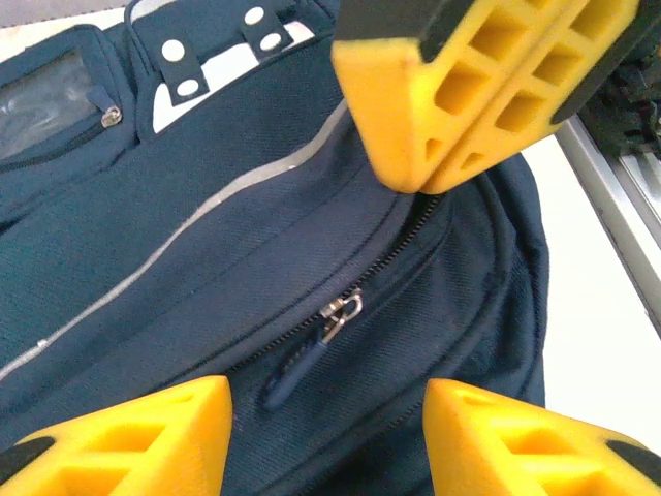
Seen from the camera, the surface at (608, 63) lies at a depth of 0.09 metres.
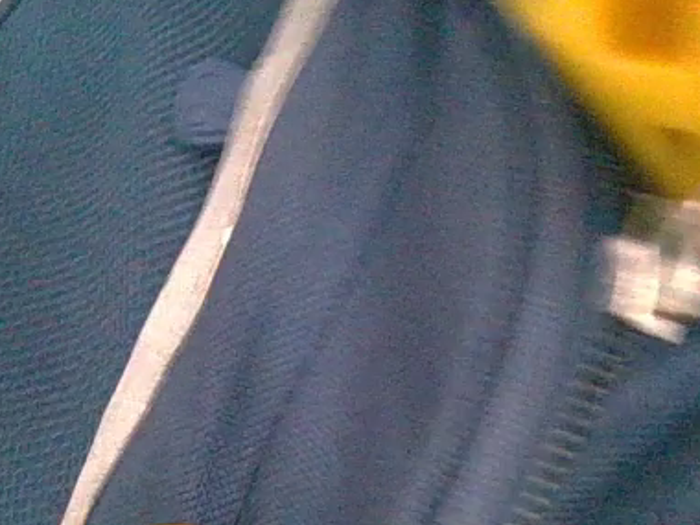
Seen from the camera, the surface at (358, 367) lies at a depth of 0.09 metres.
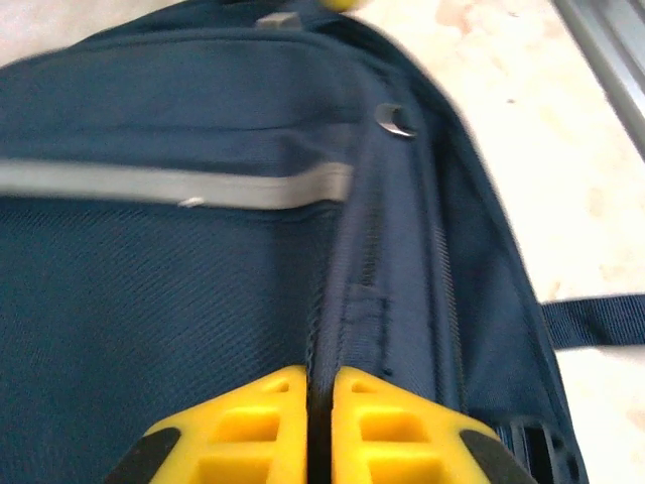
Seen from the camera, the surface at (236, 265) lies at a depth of 0.15 metres.
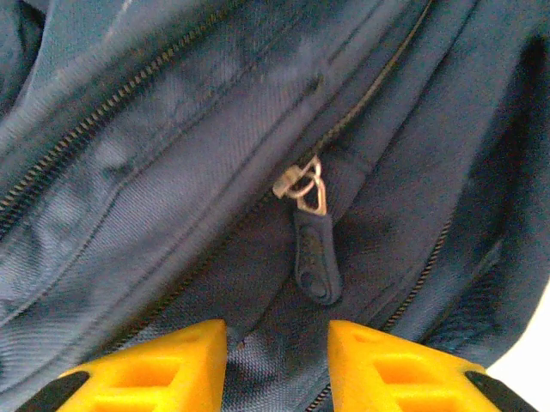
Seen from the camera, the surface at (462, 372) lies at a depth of 0.06 metres.
